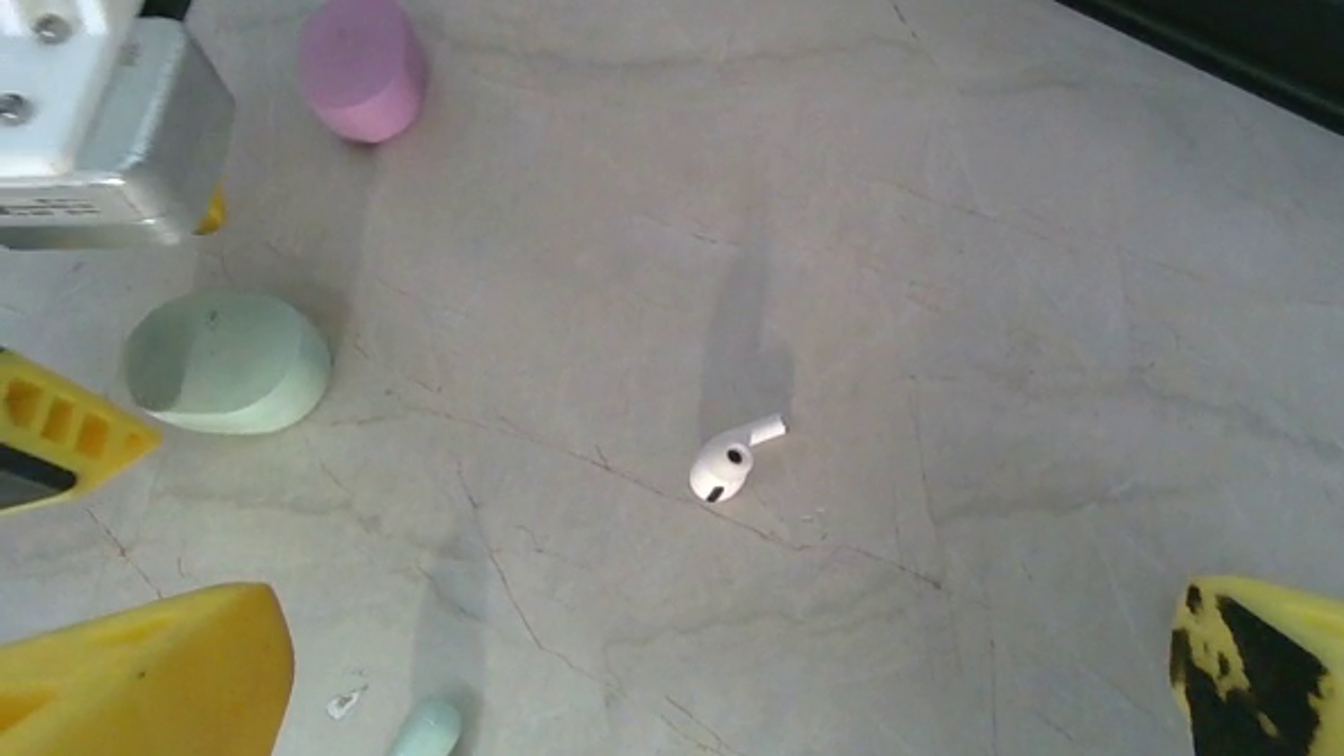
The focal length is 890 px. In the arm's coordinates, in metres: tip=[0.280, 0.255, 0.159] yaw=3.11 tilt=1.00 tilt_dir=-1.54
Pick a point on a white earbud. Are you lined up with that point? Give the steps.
White earbud: at (729, 462)
Spot straight below the gripper: (786, 736)
Error right in the picture ≈ -0.012 m
Error up in the picture ≈ 0.065 m
Picture right, in the arm's axes = (cos(yaw), sin(yaw)) = (cos(3.11), sin(3.11)) = (-1.000, 0.032)
Picture up, in the arm's axes = (-sin(yaw), cos(yaw)) = (-0.032, -1.000)
Move = error right * picture right + error up * picture up = -0.012 * (-1.000, 0.032) + 0.065 * (-0.032, -1.000) = (0.010, -0.065) m
Goal = tip + move = (0.280, 0.255) + (0.010, -0.065) = (0.290, 0.190) m
Distance to move = sqrt(0.010^2 + (-0.065)^2) = 0.066 m
Lined up (within 0.02 m)? 0.066 >= 0.02, so no
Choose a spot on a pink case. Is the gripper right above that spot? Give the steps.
Pink case: at (360, 66)
Spot straight below the gripper: (786, 736)
Error right in the picture ≈ -0.140 m
Error up in the picture ≈ 0.211 m
Picture right, in the arm's axes = (cos(yaw), sin(yaw)) = (cos(3.11), sin(3.11)) = (-1.000, 0.032)
Picture up, in the arm's axes = (-sin(yaw), cos(yaw)) = (-0.032, -1.000)
Move = error right * picture right + error up * picture up = -0.140 * (-1.000, 0.032) + 0.211 * (-0.032, -1.000) = (0.133, -0.215) m
Goal = tip + move = (0.280, 0.255) + (0.133, -0.215) = (0.413, 0.040) m
Distance to move = sqrt(0.133^2 + (-0.215)^2) = 0.253 m
Lined up (within 0.02 m)? 0.253 >= 0.02, so no
